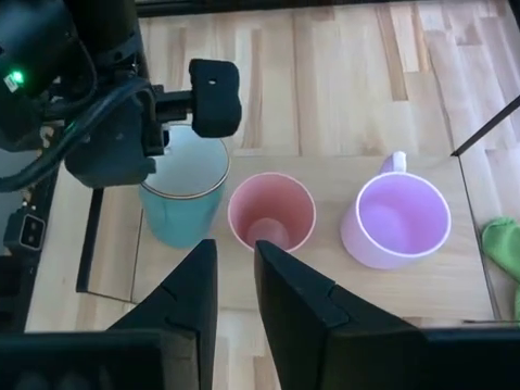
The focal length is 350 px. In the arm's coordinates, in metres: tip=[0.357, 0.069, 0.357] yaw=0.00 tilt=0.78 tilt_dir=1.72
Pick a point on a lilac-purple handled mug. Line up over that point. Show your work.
Lilac-purple handled mug: at (403, 222)
Spot straight below the gripper: (260, 324)
Gap right in the picture ≈ 0.169 m
Gap up in the picture ≈ 0.104 m
Picture right, in the arm's axes = (cos(yaw), sin(yaw)) = (cos(0.00), sin(0.00)) = (1.000, 0.000)
Picture up, in the arm's axes = (-sin(yaw), cos(yaw)) = (0.000, 1.000)
Move = gap right × picture right + gap up × picture up = 0.169 × (1.000, 0.000) + 0.104 × (0.000, 1.000) = (0.169, 0.104) m
New position = tip + move = (0.357, 0.069) + (0.169, 0.104) = (0.526, 0.173) m
Distance to move = √(0.169² + 0.104²) = 0.198 m
Lined up before moving (within 0.02 m)? 0.198 ≥ 0.02, so no
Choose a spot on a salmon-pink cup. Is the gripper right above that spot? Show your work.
Salmon-pink cup: at (271, 222)
Spot straight below the gripper: (260, 324)
Gap right in the picture ≈ 0.021 m
Gap up in the picture ≈ 0.113 m
Picture right, in the arm's axes = (cos(yaw), sin(yaw)) = (cos(0.00), sin(0.00)) = (1.000, 0.000)
Picture up, in the arm's axes = (-sin(yaw), cos(yaw)) = (0.000, 1.000)
Move = gap right × picture right + gap up × picture up = 0.021 × (1.000, 0.000) + 0.113 × (0.000, 1.000) = (0.021, 0.113) m
New position = tip + move = (0.357, 0.069) + (0.021, 0.113) = (0.378, 0.182) m
Distance to move = √(0.021² + 0.113²) = 0.115 m
Lined up (within 0.02 m)? 0.115 ≥ 0.02, so no
